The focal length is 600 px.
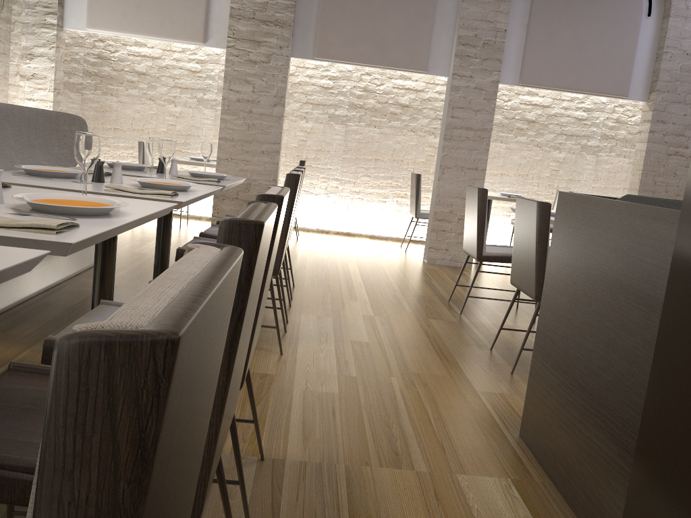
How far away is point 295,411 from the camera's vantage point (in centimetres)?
236

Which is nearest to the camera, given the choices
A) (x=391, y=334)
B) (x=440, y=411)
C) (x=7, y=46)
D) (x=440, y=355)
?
(x=440, y=411)

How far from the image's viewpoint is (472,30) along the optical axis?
5963mm

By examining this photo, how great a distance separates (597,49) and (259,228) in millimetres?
6141

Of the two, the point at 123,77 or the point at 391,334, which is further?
the point at 123,77

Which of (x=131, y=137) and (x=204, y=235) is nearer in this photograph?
(x=204, y=235)

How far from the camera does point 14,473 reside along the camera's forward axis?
0.95 m

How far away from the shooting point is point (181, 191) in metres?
2.83

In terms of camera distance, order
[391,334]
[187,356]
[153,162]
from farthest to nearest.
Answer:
[153,162] > [391,334] > [187,356]

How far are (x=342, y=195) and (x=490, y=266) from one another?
7.01 ft

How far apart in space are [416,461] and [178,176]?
228cm

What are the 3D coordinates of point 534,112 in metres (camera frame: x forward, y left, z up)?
(7.59, -2.39, 1.54)

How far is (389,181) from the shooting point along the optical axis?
7.63 m

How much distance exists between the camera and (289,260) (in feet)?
14.6

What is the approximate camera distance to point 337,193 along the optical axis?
762cm

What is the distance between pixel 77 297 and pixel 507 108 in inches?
226

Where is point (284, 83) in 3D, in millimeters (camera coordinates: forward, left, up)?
(5952, 608, 1500)

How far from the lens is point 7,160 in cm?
389

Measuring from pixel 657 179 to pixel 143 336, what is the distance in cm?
683

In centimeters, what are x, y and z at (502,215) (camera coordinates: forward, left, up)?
(775, -203, 24)

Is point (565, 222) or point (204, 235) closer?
point (565, 222)

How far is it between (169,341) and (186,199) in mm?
2238

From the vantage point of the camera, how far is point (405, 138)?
24.8 ft
